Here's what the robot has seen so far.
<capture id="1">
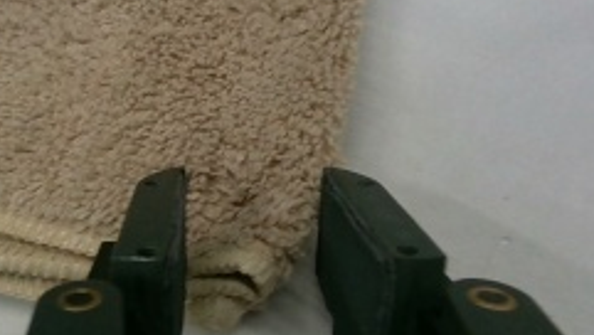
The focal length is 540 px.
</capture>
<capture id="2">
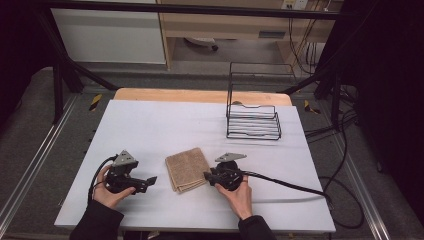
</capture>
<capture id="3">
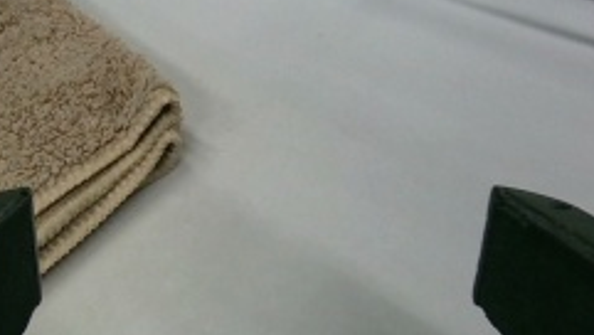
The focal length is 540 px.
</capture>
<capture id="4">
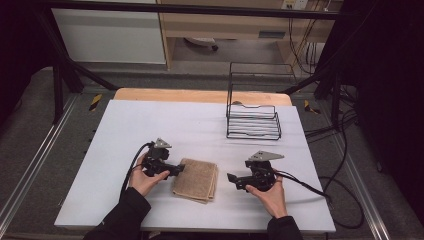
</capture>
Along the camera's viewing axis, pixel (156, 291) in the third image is 15 centimeters out.
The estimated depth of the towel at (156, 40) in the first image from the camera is 12 centimeters.
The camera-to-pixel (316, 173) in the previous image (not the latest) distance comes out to 17 centimeters.
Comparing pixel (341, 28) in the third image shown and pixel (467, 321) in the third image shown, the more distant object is pixel (341, 28) in the third image shown.
